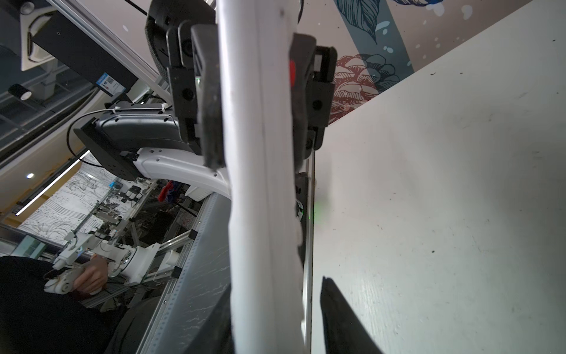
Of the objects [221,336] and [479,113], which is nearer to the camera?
[221,336]

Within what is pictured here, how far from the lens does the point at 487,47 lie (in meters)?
0.338

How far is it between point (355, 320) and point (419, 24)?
570mm

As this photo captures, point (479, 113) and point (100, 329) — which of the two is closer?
point (479, 113)

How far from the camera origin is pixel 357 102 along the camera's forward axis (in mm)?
561

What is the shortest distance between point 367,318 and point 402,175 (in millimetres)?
196

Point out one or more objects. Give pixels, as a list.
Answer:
- remote control (260, 214)

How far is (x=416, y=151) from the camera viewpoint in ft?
1.046

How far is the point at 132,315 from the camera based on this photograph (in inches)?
28.47

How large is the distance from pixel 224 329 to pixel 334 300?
4.1cm

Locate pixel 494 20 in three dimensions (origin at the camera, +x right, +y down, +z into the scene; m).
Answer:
(0.435, -0.295, 0.407)

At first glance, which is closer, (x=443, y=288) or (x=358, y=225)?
(x=443, y=288)

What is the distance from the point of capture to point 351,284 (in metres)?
0.274

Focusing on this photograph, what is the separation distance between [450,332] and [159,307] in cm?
72.4

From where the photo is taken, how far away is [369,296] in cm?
25.2

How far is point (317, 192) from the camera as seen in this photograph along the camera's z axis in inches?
16.64

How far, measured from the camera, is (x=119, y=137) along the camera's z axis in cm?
29.9

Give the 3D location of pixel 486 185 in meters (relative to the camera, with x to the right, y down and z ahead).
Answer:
(0.241, 0.013, 0.234)
